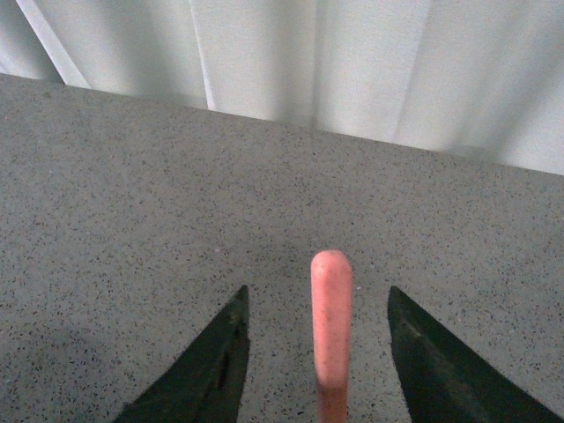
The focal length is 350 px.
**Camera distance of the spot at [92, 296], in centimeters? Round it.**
Around 28 cm.

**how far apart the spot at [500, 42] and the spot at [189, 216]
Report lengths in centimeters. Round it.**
Around 31 cm.

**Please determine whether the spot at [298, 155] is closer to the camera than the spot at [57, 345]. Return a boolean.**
False

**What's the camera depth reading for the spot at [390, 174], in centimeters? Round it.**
Around 35 cm.

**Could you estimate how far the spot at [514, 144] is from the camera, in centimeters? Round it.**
Around 35 cm.

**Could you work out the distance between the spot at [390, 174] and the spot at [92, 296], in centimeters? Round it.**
Around 29 cm.

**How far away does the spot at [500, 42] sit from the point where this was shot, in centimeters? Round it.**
Around 29 cm.

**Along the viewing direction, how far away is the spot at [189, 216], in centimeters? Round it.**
Around 32 cm.

